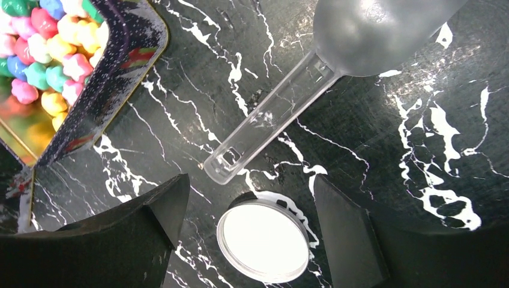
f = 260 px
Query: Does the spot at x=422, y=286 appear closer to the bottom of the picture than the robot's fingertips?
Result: yes
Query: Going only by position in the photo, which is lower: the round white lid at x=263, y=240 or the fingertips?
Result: the round white lid at x=263, y=240
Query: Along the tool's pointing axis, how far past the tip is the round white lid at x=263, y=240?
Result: 0.2 in
